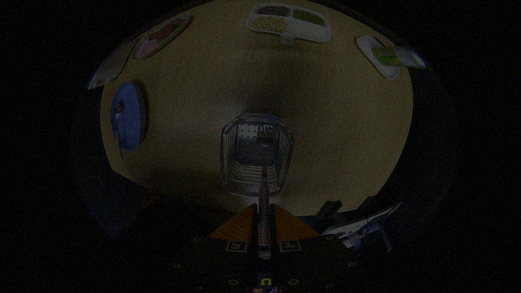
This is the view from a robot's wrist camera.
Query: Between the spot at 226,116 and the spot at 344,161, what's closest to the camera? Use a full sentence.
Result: Comparing how far the spot at 226,116 and the spot at 344,161 are from the camera, the nearer is the spot at 226,116.
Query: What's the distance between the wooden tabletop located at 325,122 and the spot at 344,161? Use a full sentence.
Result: In the real scene, the wooden tabletop located at 325,122 and the spot at 344,161 are separated by 108mm, point to point.
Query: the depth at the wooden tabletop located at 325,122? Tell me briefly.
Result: The depth of the wooden tabletop located at 325,122 is 203mm.
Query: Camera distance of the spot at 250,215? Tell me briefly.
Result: The spot at 250,215 sits 113mm from the camera.
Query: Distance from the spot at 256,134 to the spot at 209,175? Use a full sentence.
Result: The direct distance between the spot at 209,175 and the spot at 256,134 works out to 149mm.
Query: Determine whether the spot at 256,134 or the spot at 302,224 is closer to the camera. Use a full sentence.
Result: Of the spot at 256,134 and the spot at 302,224, the camera is closer to the spot at 302,224.
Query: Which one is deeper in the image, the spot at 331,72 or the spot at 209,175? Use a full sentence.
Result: Of the pair the spot at 209,175 and the spot at 331,72, the one farther out is the spot at 209,175.
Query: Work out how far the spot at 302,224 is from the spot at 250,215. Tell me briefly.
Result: Straight-line distance, the spot at 302,224 to the spot at 250,215: 49mm.
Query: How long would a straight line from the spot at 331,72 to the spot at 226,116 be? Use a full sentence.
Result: The estimated distance from the spot at 226,116 to the spot at 331,72 is 195mm.
